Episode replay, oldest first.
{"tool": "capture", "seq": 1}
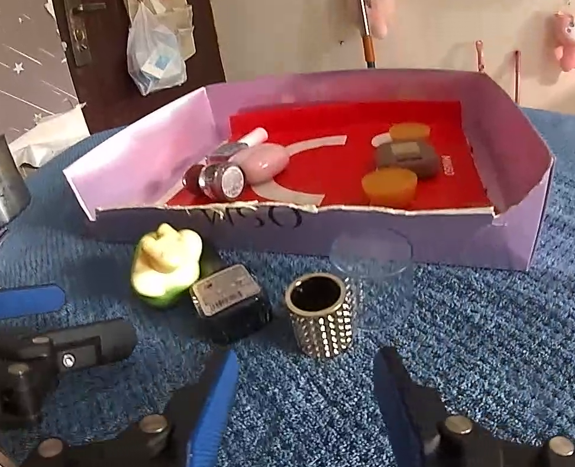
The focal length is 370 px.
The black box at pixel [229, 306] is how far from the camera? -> From where the picture was taken, the black box at pixel [229, 306] is about 163 mm away.
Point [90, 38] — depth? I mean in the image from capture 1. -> The scene depth at point [90, 38] is 819 mm.
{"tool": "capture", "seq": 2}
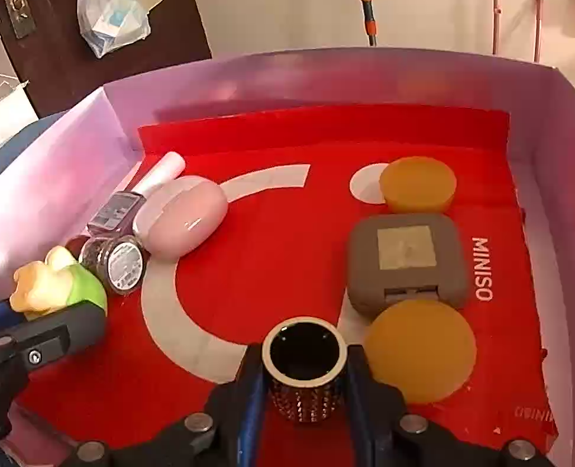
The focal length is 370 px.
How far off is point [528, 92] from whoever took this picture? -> In this image, the depth of point [528, 92] is roughly 157 mm.
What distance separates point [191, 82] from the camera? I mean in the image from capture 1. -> Along the camera's viewing axis, point [191, 82] is 1305 mm out.
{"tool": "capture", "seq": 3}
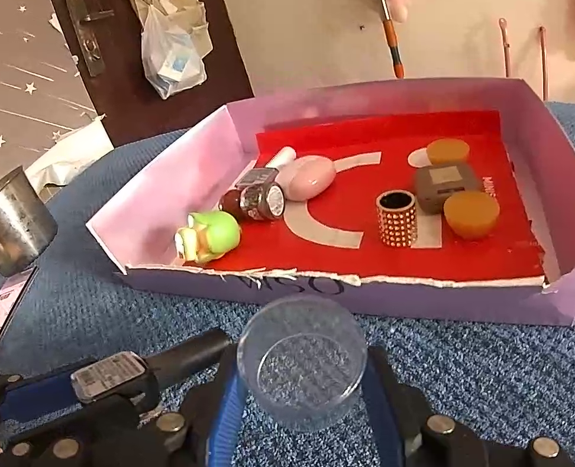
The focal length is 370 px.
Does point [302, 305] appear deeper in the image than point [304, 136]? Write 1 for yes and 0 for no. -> 0
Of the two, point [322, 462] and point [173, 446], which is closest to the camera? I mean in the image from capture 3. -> Between point [322, 462] and point [173, 446], the lens is nearest to point [173, 446].
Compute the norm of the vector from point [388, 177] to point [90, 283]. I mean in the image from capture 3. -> The Euclidean distance from point [388, 177] to point [90, 283] measures 293 mm.
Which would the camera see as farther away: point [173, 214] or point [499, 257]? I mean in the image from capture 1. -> Comparing point [499, 257] and point [173, 214], the more distant object is point [173, 214].
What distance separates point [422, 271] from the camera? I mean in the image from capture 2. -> Measured from the camera, point [422, 271] is 129 mm away.
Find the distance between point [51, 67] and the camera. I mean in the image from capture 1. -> The camera sees point [51, 67] at a depth of 674 mm.
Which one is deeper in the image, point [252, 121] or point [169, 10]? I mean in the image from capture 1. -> Out of point [169, 10] and point [252, 121], the one further from the camera is point [169, 10].
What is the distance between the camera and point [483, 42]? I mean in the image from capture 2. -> Point [483, 42] is at a depth of 951 mm.
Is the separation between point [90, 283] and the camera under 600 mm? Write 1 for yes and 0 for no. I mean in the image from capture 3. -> 1
